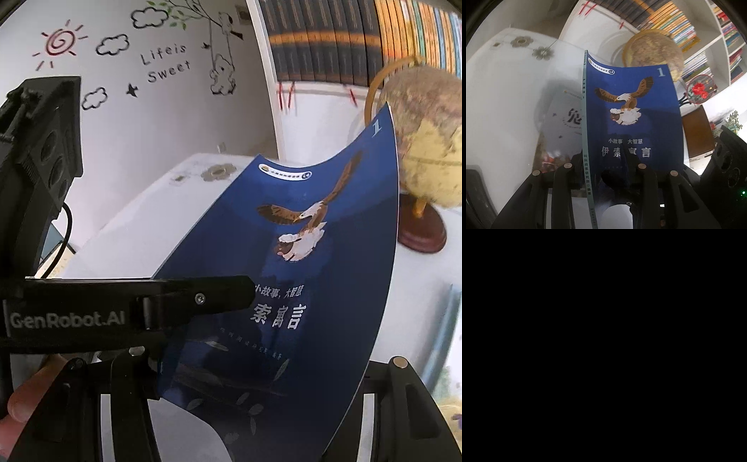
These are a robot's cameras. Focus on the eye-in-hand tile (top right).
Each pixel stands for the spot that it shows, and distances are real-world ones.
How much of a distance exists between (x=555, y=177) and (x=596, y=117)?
9.2cm

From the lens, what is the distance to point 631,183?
0.067m

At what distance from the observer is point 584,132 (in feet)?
0.337

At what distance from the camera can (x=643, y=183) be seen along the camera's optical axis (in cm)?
6.2

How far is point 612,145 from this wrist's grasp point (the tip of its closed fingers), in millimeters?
18

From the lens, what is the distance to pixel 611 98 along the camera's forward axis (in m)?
0.158

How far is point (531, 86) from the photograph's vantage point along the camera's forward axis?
19.5cm

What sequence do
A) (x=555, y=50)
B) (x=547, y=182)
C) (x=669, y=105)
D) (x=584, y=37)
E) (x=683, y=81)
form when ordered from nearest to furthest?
(x=547, y=182), (x=669, y=105), (x=555, y=50), (x=584, y=37), (x=683, y=81)

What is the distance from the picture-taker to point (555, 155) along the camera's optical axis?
16.6 centimetres

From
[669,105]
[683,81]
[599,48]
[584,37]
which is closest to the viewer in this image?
[669,105]

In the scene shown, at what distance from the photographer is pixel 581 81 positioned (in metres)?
0.289

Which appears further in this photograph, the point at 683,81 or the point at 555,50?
the point at 683,81

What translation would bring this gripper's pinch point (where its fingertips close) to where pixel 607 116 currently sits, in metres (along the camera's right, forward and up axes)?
(0.003, 0.021, 0.036)

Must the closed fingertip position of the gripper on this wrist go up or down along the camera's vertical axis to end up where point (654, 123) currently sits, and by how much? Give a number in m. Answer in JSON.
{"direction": "up", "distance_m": 0.026}

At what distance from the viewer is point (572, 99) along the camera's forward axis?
235mm

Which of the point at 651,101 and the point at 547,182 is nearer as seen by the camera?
the point at 547,182

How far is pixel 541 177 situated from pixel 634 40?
1.099ft

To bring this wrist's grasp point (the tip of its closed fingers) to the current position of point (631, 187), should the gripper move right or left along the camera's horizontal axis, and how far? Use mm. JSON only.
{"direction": "right", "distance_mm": 20}

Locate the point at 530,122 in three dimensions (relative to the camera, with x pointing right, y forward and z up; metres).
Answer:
(-0.142, 0.170, -0.009)

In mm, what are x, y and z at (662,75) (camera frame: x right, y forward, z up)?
(95, 152, 70)

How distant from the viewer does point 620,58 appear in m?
0.397

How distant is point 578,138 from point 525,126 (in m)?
0.107

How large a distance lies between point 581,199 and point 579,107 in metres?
0.193

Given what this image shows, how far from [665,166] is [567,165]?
117 millimetres

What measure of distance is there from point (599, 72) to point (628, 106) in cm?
6.9

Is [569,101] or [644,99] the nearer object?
[644,99]

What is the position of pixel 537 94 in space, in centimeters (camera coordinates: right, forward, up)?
(-14.8, 19.9, 4.9)
